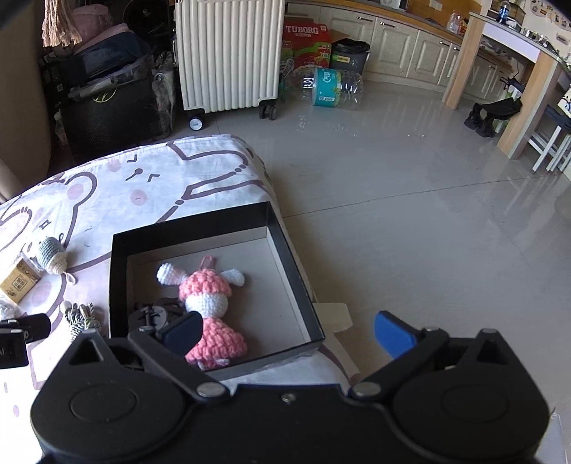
- Give the depth of pixel (412, 212) relative to the camera.
- The photo places pixel (412, 212) at a depth of 0.696 meters.
- Is pixel (62, 274) nearer than 0.2 meters to the camera or not? Yes or no?
- No.
- Please tell me the depth of pixel (464, 444) as seen from the camera.
- Measured from the camera, pixel (464, 444) is 0.033 meters away.
- which of pixel (136, 325) and pixel (509, 144) does the camera see from farther away
- Of the two, pixel (136, 325) and pixel (509, 144), the farther is pixel (509, 144).
- I need to know which of pixel (374, 75) and pixel (327, 39) is farther from the camera.
- Of pixel (374, 75) and pixel (327, 39), the more distant from the viewpoint is pixel (374, 75).
